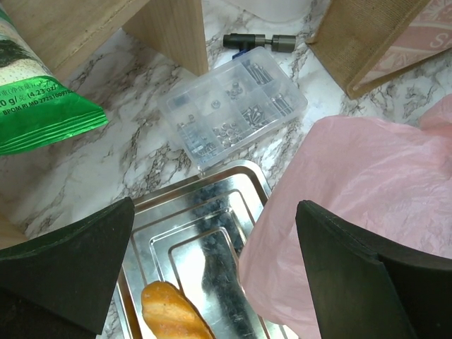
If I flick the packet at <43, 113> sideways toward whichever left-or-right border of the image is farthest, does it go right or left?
right
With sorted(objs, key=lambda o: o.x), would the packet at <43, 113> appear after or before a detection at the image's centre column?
before
